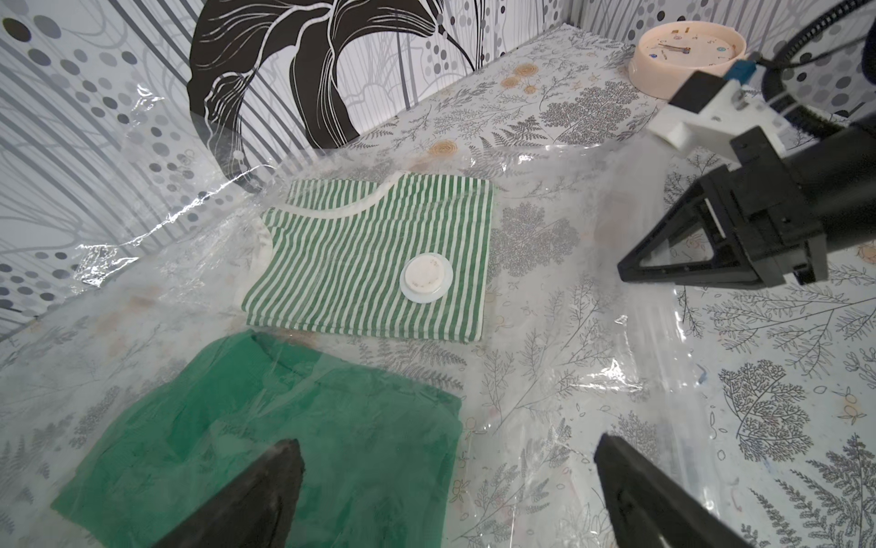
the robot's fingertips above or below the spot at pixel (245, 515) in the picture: above
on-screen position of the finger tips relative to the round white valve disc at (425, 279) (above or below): below
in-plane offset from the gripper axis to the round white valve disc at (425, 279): 1.5 cm left / 5.8 cm down
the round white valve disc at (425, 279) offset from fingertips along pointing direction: 21.3 cm
